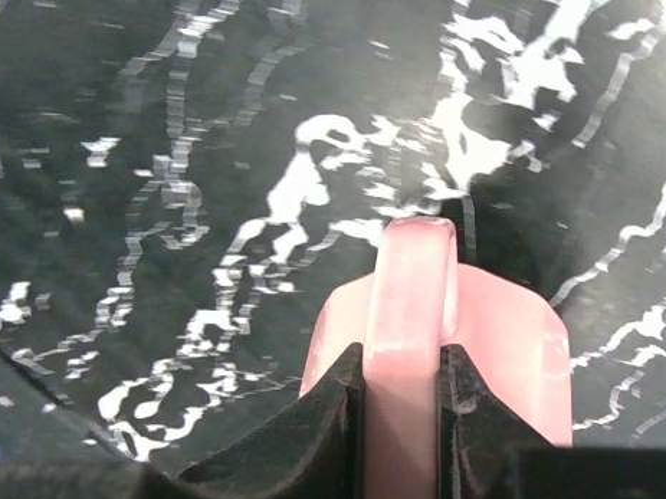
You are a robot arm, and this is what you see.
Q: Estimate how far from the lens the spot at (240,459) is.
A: 3.2 inches
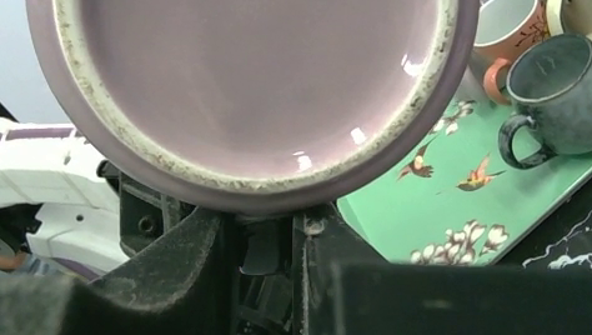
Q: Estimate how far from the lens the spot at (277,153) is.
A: 4.0 inches
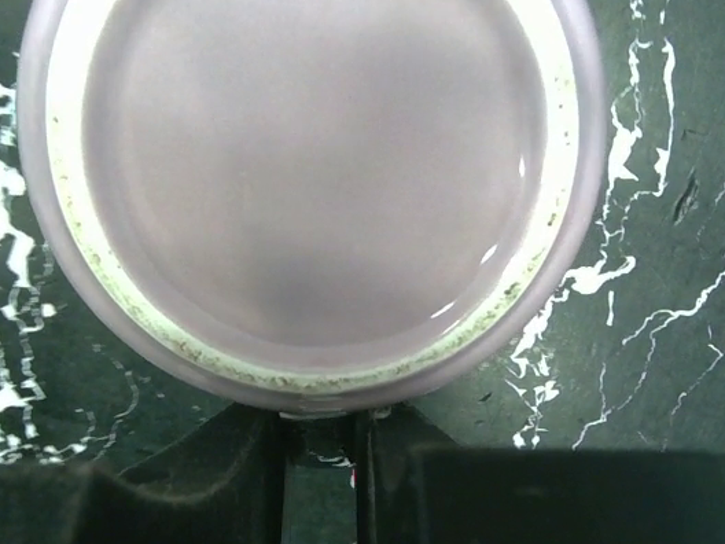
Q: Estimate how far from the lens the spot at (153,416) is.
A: 8.1 inches
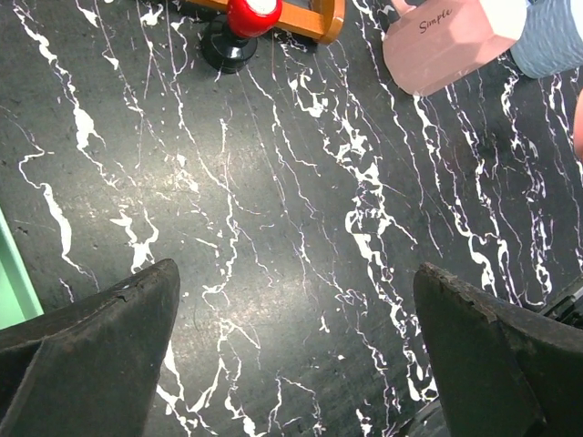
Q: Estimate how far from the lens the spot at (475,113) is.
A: 18.2 inches
